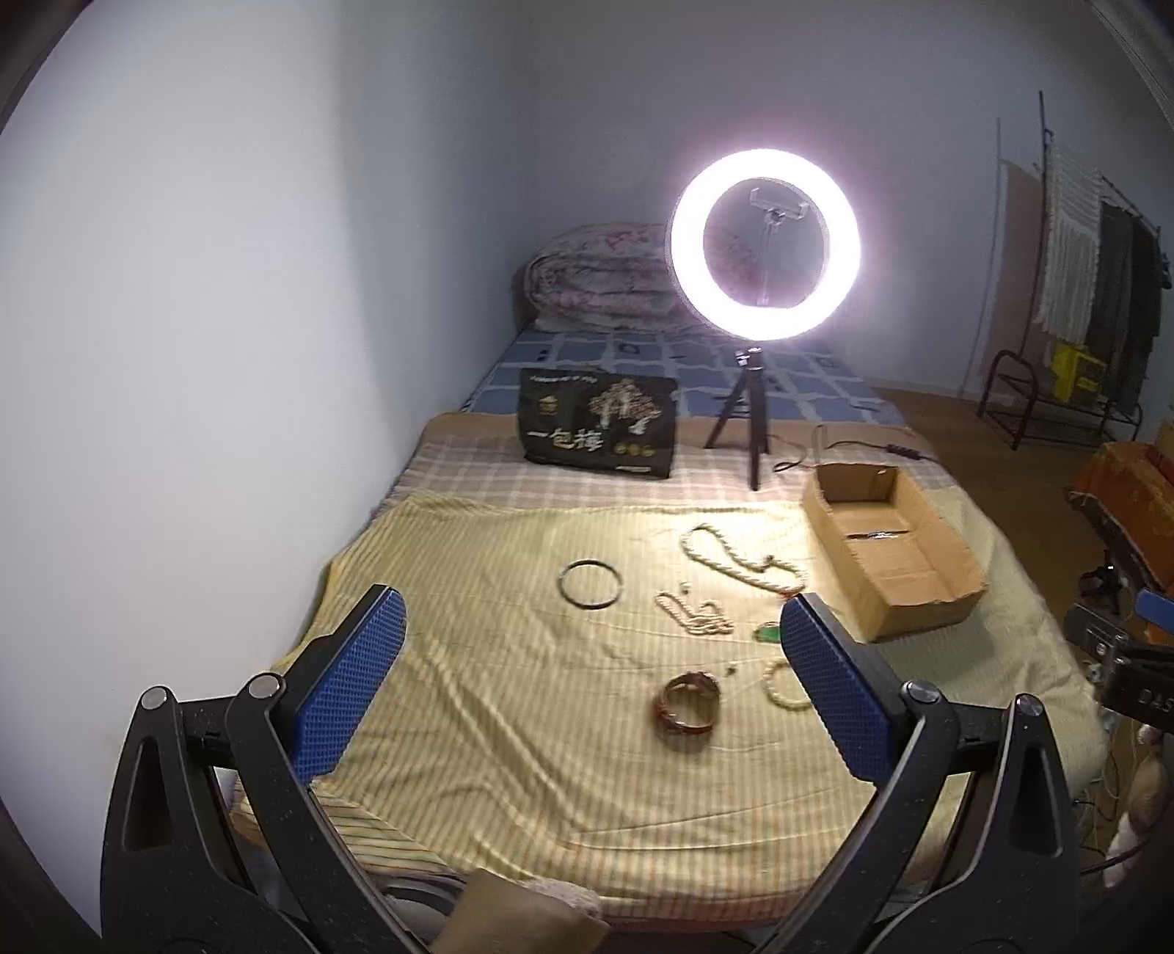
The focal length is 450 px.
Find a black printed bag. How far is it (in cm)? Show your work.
Pixel: (577, 419)
Opposite edges: (517, 413), (675, 428)
Span in the image = sqrt((675 - 517)**2 + (428 - 413)**2) = 159 px
Physical span ~ 23.6 cm
Depth = focal length * physical span / span in the image = 450 * 23.6 / 159 = 66.8 cm
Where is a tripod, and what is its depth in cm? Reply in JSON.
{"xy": [752, 382], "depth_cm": 62.0}
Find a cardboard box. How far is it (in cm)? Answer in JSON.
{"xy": [907, 574], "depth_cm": 45.7}
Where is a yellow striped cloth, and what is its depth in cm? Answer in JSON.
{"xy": [507, 746], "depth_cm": 32.8}
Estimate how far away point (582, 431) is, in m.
0.664
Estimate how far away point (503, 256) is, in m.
1.162
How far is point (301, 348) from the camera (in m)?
0.421
